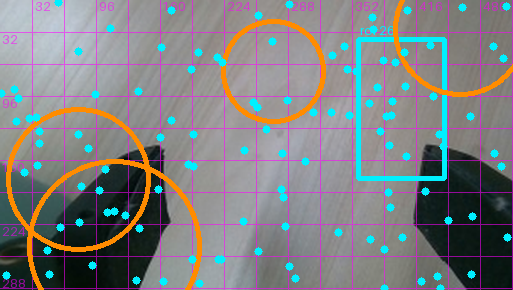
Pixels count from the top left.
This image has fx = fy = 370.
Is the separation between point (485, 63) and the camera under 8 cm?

No

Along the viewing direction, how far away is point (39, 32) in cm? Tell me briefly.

22.3 cm, roughly.

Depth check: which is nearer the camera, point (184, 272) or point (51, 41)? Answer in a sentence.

I'd say point (184, 272).

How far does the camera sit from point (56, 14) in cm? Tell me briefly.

About 22.5 cm from the camera.

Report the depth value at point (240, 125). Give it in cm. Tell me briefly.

17.9 cm, roughly.

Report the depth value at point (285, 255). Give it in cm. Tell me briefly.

Looks like 15.6 cm.

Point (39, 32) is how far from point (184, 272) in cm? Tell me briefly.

Best guess: 17.3 cm.

